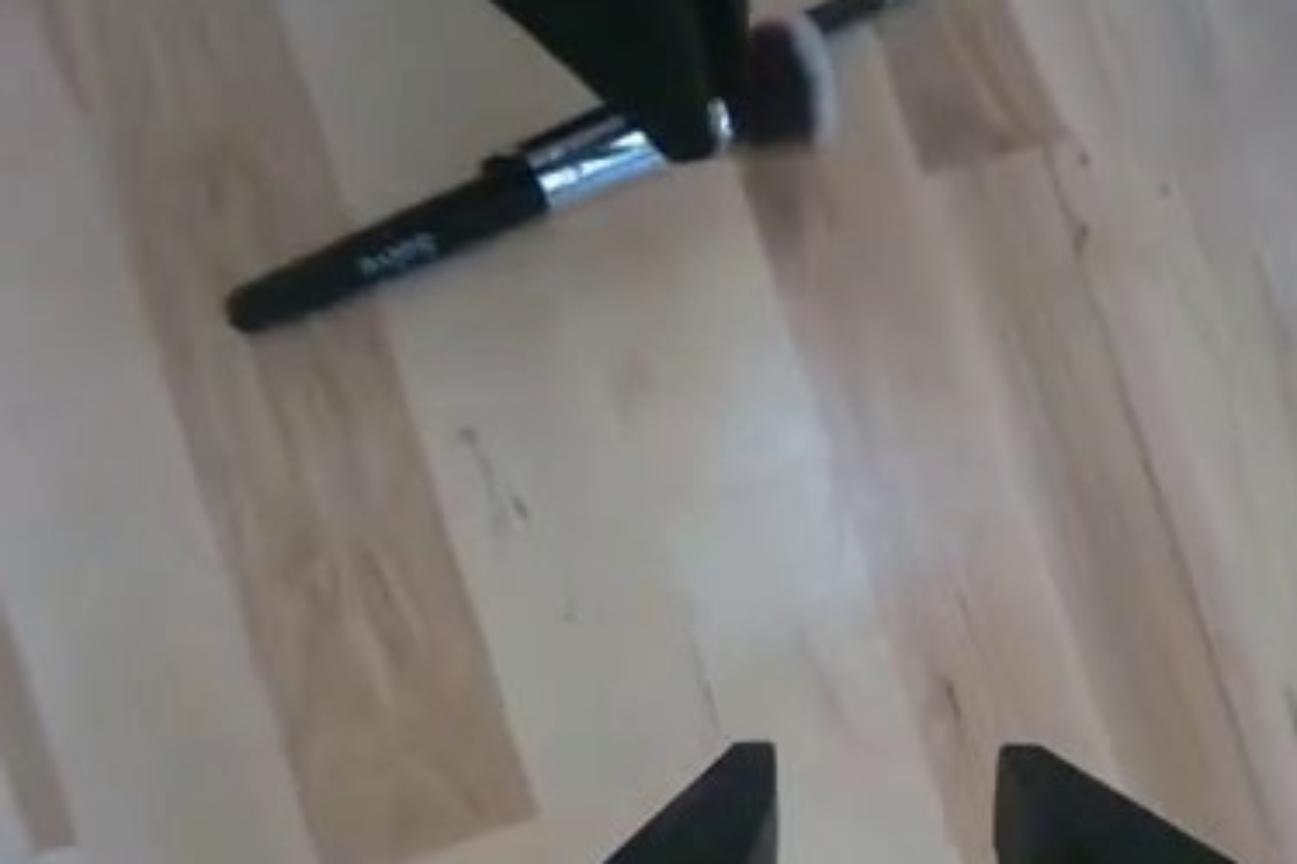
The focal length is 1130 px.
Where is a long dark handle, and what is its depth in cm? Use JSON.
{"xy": [494, 202], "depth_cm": 24.6}
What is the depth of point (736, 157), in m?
0.26
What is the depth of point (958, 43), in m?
0.27
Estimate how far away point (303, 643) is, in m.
0.24
